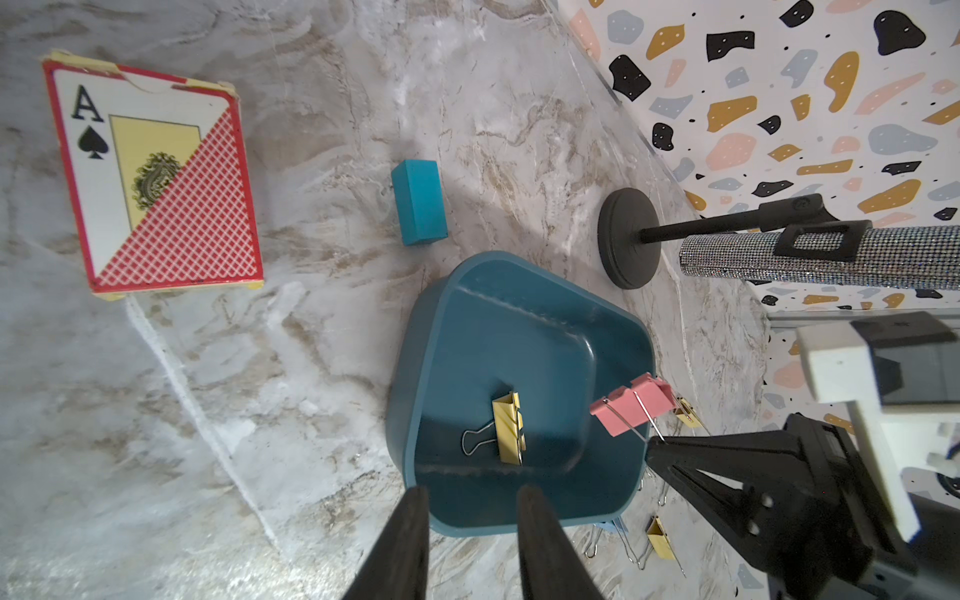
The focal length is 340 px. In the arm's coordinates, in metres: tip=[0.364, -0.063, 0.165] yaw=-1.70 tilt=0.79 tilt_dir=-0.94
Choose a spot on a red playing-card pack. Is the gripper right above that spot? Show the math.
Red playing-card pack: pixel (156, 172)
Spot straight below the gripper: (336, 404)
Gap right in the picture: about -0.087 m
Gap up in the picture: about 0.115 m
Picture right, in the arm's axes = (cos(yaw), sin(yaw)) = (cos(-1.70), sin(-1.70)) = (-0.129, -0.992)
Picture up, in the arm's axes = (-sin(yaw), cos(yaw)) = (0.992, -0.129)
Move = gap right * picture right + gap up * picture up = -0.087 * (-0.129, -0.992) + 0.115 * (0.992, -0.129) = (0.125, 0.071) m
New position = tip + move = (0.364, -0.063) + (0.125, 0.071) = (0.489, 0.008) m
Length of the move = sqrt(0.125^2 + 0.071^2) = 0.144 m
Lined up (within 0.02 m)? 0.144 >= 0.02, so no
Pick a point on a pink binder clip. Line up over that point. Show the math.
Pink binder clip: pixel (631, 402)
Spot straight below the gripper: (336, 404)
Gap right in the picture: about 0.144 m
Gap up in the picture: about 0.003 m
Picture right, in the arm's axes = (cos(yaw), sin(yaw)) = (cos(-1.70), sin(-1.70)) = (-0.129, -0.992)
Picture up, in the arm's axes = (-sin(yaw), cos(yaw)) = (0.992, -0.129)
Move = gap right * picture right + gap up * picture up = 0.144 * (-0.129, -0.992) + 0.003 * (0.992, -0.129) = (-0.016, -0.143) m
New position = tip + move = (0.364, -0.063) + (-0.016, -0.143) = (0.348, -0.206) m
Length of the move = sqrt((-0.016)^2 + (-0.143)^2) = 0.144 m
Lined up before the move (within 0.02 m)? 0.144 >= 0.02, so no
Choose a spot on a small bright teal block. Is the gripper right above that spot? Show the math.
Small bright teal block: pixel (420, 203)
Spot straight below the gripper: (336, 404)
Gap right in the picture: about 0.044 m
Gap up in the picture: about 0.126 m
Picture right, in the arm's axes = (cos(yaw), sin(yaw)) = (cos(-1.70), sin(-1.70)) = (-0.129, -0.992)
Picture up, in the arm's axes = (-sin(yaw), cos(yaw)) = (0.992, -0.129)
Move = gap right * picture right + gap up * picture up = 0.044 * (-0.129, -0.992) + 0.126 * (0.992, -0.129) = (0.119, -0.060) m
New position = tip + move = (0.364, -0.063) + (0.119, -0.060) = (0.483, -0.123) m
Length of the move = sqrt(0.119^2 + (-0.060)^2) = 0.133 m
Lined up (within 0.02 m)? 0.133 >= 0.02, so no
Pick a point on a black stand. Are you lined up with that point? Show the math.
Black stand: pixel (628, 235)
Spot straight below the gripper: (336, 404)
Gap right in the picture: about 0.309 m
Gap up in the picture: about 0.144 m
Picture right, in the arm's axes = (cos(yaw), sin(yaw)) = (cos(-1.70), sin(-1.70)) = (-0.129, -0.992)
Picture up, in the arm's axes = (-sin(yaw), cos(yaw)) = (0.992, -0.129)
Move = gap right * picture right + gap up * picture up = 0.309 * (-0.129, -0.992) + 0.144 * (0.992, -0.129) = (0.103, -0.325) m
New position = tip + move = (0.364, -0.063) + (0.103, -0.325) = (0.467, -0.388) m
Length of the move = sqrt(0.103^2 + (-0.325)^2) = 0.341 m
Lined up (within 0.02 m)? 0.341 >= 0.02, so no
